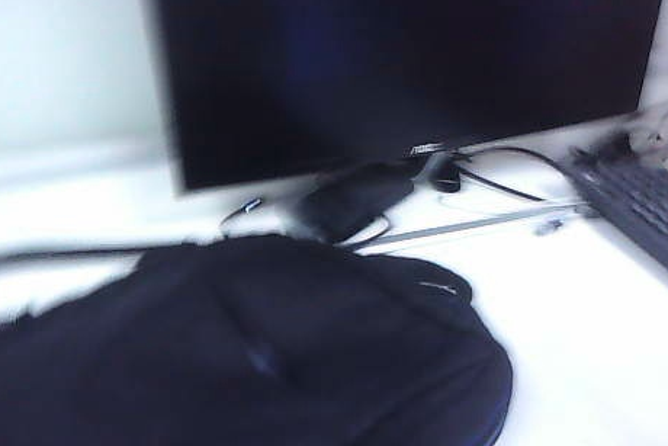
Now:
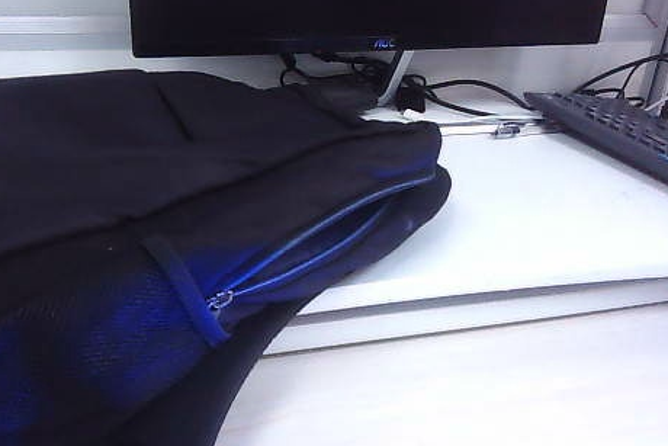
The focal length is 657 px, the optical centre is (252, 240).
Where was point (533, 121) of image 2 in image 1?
[572, 207]
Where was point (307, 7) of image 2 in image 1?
[345, 131]
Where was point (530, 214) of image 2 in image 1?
[586, 374]
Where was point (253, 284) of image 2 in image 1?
out of view
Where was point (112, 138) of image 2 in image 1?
[196, 405]
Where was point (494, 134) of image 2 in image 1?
[536, 232]
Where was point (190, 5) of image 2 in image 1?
[230, 147]
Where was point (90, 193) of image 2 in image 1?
out of view
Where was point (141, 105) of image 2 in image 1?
[210, 328]
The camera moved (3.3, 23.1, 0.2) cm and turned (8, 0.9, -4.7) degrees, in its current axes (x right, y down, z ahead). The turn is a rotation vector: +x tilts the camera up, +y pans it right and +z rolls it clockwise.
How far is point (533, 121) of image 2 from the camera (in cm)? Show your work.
Same point in image 1: (572, 207)
Lens distortion: small
Without the rotation = (572, 207) rotated by (-8, -0.9, 4.7) degrees = (559, 325)
Disparity in y = 325 − 121 = 204 px
Pixels from centre = 325 − 240 = 85 px
Depth = (focal length × move down − pixels from centre × move ahead) ÷ disparity = (657 × 23.1 − 85 × 0.2) ÷ 204 = (15176.7 − 17) ÷ 204 = 15159.7 ÷ 204 = 74.3 cm
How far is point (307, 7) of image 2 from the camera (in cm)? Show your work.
Same point in image 1: (345, 131)
Lens distortion: small
Without the rotation = (345, 131) rotated by (-8, -0.9, 4.7) degrees = (338, 231)
Disparity in y = 231 − 7 = 224 px
Pixels from centre = 231 − 240 = -9 px
Depth = (focal length × move down − pixels from centre × move ahead) ÷ disparity = (657 × 23.1 − (-9) × 0.2) ÷ 224 = (15176.7 − (-1.8)) ÷ 224 = 15178.5 ÷ 224 = 67.8 cm
